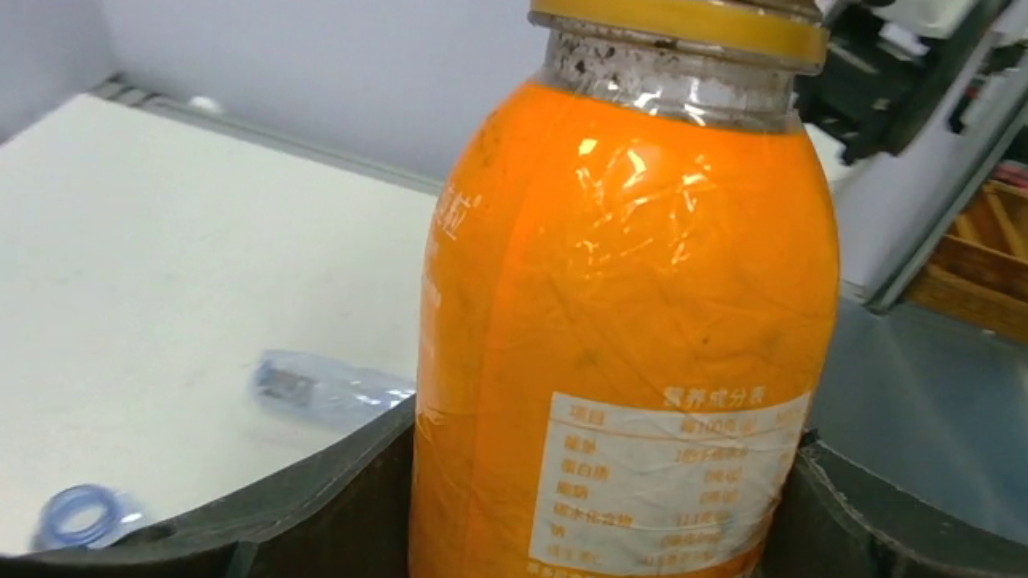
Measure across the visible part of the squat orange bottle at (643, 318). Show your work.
True size ≈ 5.6 cm
Edge pixels: (422, 308), (834, 328)
Size in the image = √((834 − 422)² + (328 − 308)²) = 412 px
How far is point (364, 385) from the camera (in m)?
0.594
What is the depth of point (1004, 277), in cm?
100.0
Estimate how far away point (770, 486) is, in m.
0.099
